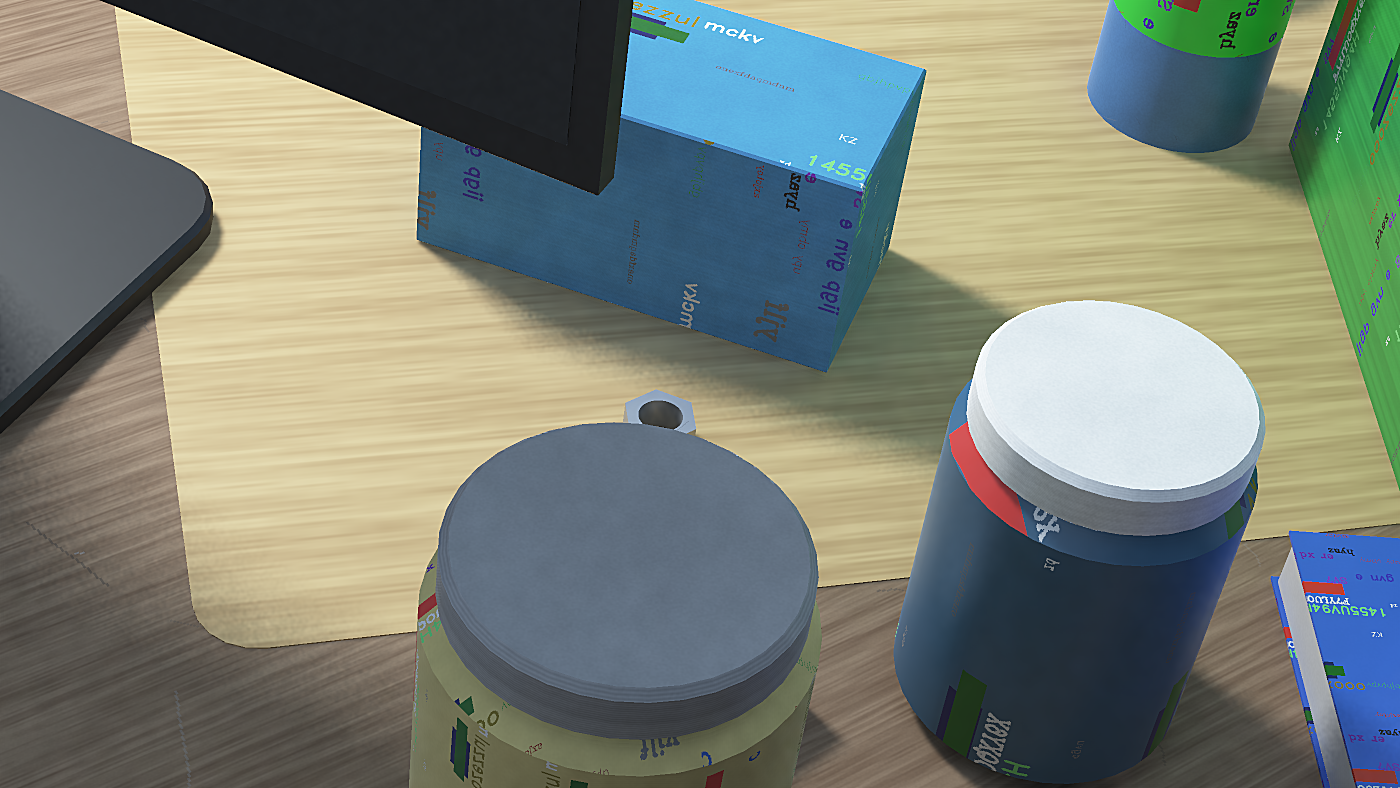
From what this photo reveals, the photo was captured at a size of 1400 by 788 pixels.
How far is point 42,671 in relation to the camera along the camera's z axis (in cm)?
61.6

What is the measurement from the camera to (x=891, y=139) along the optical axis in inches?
27.81

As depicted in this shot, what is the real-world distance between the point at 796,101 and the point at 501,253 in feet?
0.343

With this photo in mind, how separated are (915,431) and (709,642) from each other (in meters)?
0.258

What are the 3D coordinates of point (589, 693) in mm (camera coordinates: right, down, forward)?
(-21, 56, 459)

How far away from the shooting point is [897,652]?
0.639m

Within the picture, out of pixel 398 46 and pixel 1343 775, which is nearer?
pixel 398 46

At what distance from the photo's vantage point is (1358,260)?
0.769m

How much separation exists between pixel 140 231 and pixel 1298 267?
1.213 feet

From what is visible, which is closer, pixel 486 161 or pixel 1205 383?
pixel 1205 383

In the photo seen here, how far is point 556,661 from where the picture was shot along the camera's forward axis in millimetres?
462

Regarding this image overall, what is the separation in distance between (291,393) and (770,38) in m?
0.179

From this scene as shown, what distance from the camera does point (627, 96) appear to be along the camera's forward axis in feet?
2.310

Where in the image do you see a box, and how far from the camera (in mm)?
[708, 184], 702 mm

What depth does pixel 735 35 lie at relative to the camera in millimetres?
733

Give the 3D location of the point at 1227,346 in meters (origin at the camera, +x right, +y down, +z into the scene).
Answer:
(0.165, -0.015, 0.763)

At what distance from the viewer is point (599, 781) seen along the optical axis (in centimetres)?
47.0

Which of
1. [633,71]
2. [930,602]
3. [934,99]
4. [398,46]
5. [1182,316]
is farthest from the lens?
[934,99]
